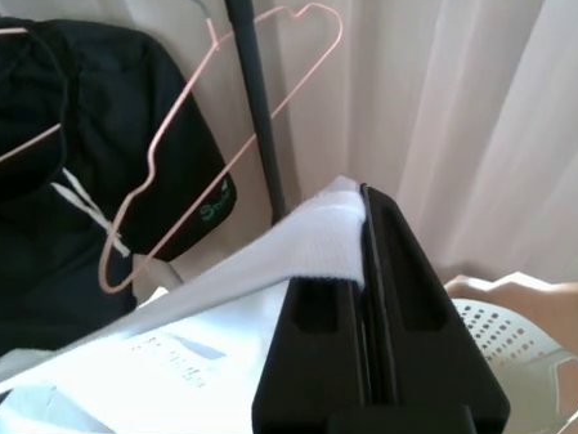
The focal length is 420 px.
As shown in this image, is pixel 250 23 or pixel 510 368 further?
pixel 510 368

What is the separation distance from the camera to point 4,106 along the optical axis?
508 mm

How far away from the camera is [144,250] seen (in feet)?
2.491

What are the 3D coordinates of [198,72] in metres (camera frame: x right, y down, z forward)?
(-0.149, -0.241, 0.716)

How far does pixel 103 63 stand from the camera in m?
0.530

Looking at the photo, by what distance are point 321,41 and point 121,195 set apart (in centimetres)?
38.5

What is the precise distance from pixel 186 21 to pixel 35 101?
24.5 cm

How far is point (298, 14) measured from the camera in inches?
24.00

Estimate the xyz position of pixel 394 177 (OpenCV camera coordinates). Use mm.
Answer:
(234, -88, 916)

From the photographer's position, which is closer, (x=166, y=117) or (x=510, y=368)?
(x=166, y=117)

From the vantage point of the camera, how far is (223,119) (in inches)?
32.49

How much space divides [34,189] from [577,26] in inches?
31.39

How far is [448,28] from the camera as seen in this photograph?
62.0 cm

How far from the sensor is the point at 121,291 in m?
0.760

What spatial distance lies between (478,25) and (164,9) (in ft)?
1.530

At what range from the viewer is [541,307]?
53.60 inches

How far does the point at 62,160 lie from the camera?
510mm

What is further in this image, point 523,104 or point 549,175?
point 549,175

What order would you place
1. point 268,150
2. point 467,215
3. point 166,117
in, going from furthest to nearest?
point 467,215, point 166,117, point 268,150

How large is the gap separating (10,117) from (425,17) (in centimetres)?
56.6

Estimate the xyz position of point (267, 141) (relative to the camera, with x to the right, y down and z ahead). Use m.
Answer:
(-0.024, -0.085, 0.474)

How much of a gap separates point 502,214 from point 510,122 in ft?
1.068

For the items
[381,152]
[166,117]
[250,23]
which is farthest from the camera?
[381,152]
